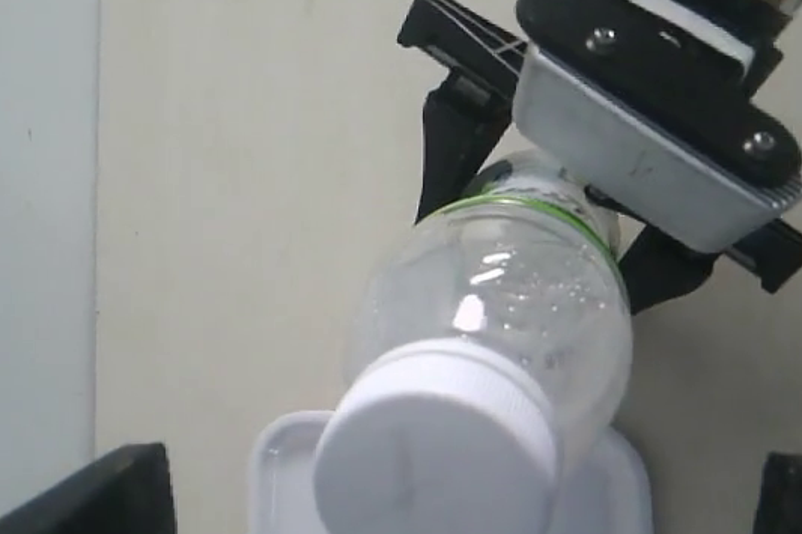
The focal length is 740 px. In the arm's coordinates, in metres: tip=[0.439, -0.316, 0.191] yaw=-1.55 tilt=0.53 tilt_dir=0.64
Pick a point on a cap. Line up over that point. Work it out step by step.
Cap: pixel (434, 468)
Going straight down, the gripper lands at: (475, 503)
Offset right in the picture ≈ -0.003 m
Offset up in the picture ≈ 0.007 m
Picture right, in the arm's axes = (cos(yaw), sin(yaw)) = (cos(-1.55), sin(-1.55)) = (0.021, -1.000)
Picture up, in the arm's axes = (-sin(yaw), cos(yaw)) = (1.000, 0.021)
Move = offset right × picture right + offset up × picture up = -0.003 × (0.021, -1.000) + 0.007 × (1.000, 0.021) = (0.007, 0.003) m
Goal = tip + move = (0.439, -0.316) + (0.007, 0.003) = (0.446, -0.313) m
Length of the move = √(0.007² + 0.003²) = 0.008 m
Lined up to begin with (within 0.02 m)? 0.008 < 0.02, so yes
